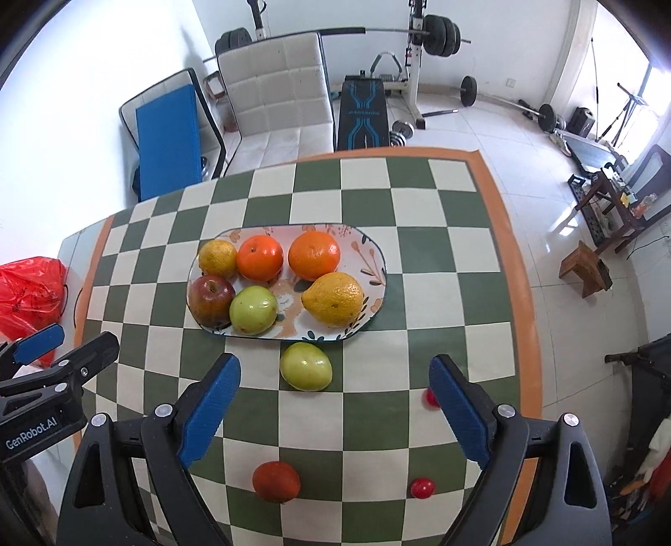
Input: If the image were wrongly displayed as its mirror image, which way would one look from the small red fruit at pixel <422, 488> to find the green apple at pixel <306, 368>, left or right?
Output: Right
Input: If the robot clears objects from right to left in the image, which does it pick first, the small red fruit at pixel <422, 488> or the orange fruit at pixel <315, 251>?
Output: The small red fruit
